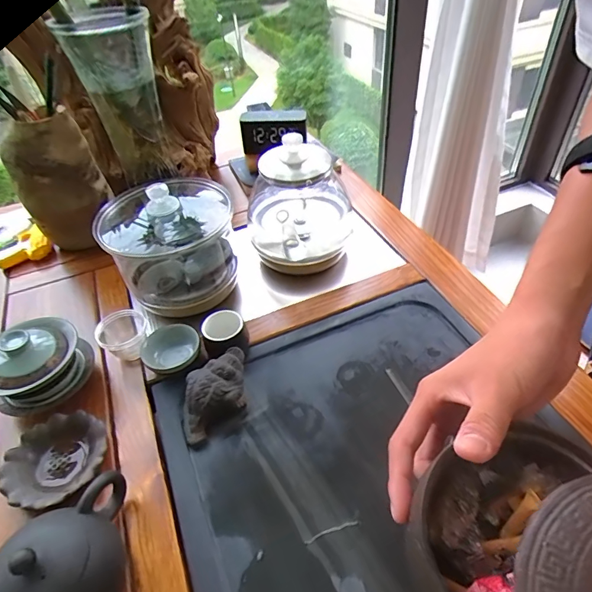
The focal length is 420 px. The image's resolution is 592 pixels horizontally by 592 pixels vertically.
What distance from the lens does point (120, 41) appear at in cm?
51.9

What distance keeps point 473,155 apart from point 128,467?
106.1cm

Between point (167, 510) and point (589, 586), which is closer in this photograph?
point (589, 586)

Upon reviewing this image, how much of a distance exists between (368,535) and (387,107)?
1.164 metres

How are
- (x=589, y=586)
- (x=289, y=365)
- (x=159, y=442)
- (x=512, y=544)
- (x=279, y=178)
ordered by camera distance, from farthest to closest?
1. (x=279, y=178)
2. (x=289, y=365)
3. (x=159, y=442)
4. (x=512, y=544)
5. (x=589, y=586)

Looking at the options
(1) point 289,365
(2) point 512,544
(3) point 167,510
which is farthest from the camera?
(1) point 289,365

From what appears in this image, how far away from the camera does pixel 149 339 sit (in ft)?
1.575

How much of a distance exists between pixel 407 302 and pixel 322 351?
0.130m

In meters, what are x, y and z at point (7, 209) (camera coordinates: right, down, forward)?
(-0.507, -0.152, 0.754)

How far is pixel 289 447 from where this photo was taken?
414 mm

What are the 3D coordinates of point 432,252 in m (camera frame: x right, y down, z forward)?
(0.341, -0.108, 1.040)

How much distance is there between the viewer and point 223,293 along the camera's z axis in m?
0.545

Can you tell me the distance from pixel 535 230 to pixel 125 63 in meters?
1.542

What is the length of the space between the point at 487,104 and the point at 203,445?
40.10 inches

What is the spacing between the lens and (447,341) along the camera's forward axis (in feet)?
1.590

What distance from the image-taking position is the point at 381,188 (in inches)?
54.20

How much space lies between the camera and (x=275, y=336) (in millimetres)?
505

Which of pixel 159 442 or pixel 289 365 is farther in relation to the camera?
pixel 289 365

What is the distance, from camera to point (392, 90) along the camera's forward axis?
119.5 cm

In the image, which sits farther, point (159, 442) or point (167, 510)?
point (159, 442)

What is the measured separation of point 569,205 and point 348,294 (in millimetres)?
288

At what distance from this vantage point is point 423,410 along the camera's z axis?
0.268m

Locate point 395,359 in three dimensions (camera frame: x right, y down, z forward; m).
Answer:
(0.114, 0.073, 0.473)
